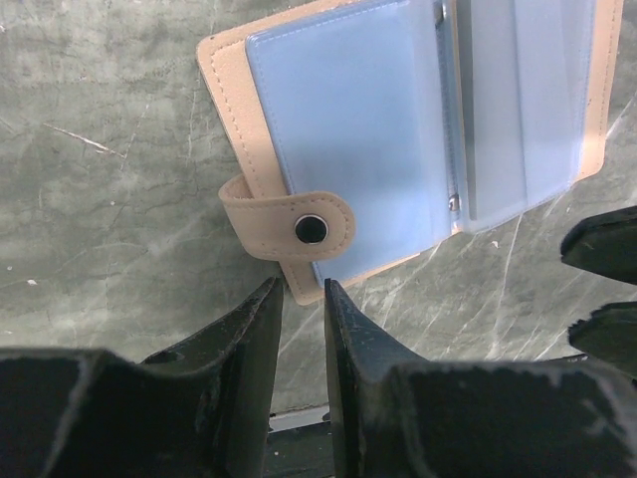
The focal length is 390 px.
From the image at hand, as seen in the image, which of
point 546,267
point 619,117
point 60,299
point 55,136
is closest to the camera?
point 55,136

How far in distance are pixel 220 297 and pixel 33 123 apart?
8.2cm

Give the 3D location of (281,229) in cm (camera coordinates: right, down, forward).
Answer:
(-1.1, -0.4, 11.7)

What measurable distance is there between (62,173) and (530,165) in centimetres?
17.3

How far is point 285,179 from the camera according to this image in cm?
13.2

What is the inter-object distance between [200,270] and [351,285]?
6.5cm

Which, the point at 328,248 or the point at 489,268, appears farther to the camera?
the point at 489,268

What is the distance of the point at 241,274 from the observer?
15.1 centimetres

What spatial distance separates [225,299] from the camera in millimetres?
153

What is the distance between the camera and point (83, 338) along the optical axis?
14.0 cm

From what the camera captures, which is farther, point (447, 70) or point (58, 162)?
point (447, 70)

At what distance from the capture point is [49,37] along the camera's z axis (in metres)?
0.101

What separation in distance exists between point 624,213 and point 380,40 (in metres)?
0.083

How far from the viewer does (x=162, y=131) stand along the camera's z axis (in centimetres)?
12.0

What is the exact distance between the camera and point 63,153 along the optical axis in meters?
0.113

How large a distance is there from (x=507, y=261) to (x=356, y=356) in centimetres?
15.5

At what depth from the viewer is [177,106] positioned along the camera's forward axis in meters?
0.118

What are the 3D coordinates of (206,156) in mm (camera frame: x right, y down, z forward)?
(-36, -28, 127)

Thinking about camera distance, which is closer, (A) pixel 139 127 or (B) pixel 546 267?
(A) pixel 139 127

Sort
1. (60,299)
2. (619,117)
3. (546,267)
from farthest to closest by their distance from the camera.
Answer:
1. (546,267)
2. (619,117)
3. (60,299)

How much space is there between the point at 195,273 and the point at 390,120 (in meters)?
0.089

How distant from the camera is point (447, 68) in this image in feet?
0.441

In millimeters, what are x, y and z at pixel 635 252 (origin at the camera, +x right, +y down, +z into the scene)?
(80, 3, 97)
